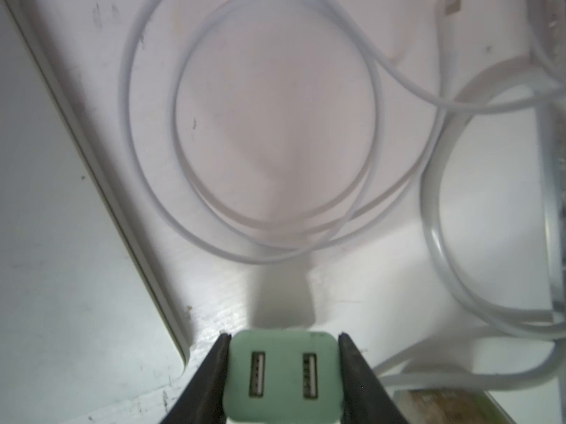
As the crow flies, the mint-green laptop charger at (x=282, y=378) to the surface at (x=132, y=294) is 2.8 in.
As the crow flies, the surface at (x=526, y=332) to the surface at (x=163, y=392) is 7.9 in.
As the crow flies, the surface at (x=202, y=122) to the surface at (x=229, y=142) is 0.5 in.
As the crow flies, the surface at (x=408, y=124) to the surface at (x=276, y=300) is 3.9 in.
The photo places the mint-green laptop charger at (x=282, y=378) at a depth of 3.0 in.
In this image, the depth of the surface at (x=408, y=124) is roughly 4.2 in.
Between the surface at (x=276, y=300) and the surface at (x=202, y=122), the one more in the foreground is the surface at (x=202, y=122).
